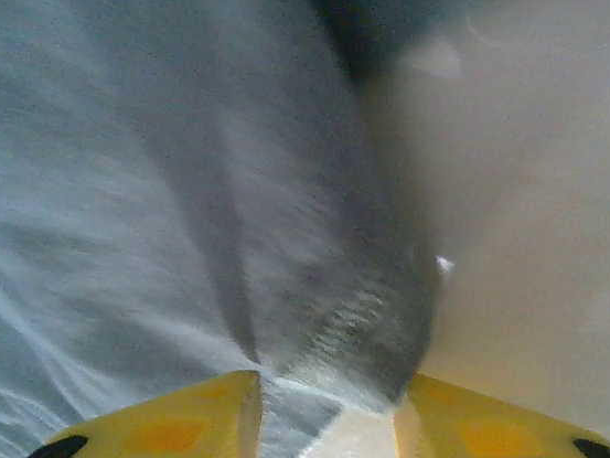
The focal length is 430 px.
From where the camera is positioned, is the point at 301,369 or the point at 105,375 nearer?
the point at 301,369

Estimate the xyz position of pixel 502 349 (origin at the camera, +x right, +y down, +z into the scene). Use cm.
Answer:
(3.7, 2.2, 7.8)

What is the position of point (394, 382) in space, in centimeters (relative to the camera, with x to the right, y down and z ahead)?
(1.9, 3.2, 8.9)

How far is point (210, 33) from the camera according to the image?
0.065 metres

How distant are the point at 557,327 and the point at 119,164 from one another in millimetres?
88

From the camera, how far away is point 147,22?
6.9 cm

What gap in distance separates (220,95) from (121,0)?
0.069 ft

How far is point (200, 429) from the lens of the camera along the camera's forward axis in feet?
0.223

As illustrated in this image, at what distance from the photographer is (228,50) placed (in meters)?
0.066

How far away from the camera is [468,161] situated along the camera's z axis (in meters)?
0.062

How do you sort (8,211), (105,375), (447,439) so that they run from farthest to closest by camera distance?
(105,375) → (8,211) → (447,439)

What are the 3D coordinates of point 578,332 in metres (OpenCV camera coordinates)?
(0.046, 0.018, 0.071)

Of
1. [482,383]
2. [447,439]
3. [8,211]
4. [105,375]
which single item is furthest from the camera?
[105,375]

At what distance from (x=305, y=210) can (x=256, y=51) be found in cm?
2.7

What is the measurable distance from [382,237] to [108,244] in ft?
0.217

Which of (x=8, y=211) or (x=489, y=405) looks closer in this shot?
(x=489, y=405)

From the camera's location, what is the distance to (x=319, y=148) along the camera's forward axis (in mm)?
69

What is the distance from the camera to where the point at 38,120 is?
0.092m

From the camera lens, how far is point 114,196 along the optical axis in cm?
9.5

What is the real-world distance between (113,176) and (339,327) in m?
0.056

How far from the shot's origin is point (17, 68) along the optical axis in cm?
8.7

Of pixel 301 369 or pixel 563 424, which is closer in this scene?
pixel 563 424

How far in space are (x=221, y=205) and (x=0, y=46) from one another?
0.169 feet
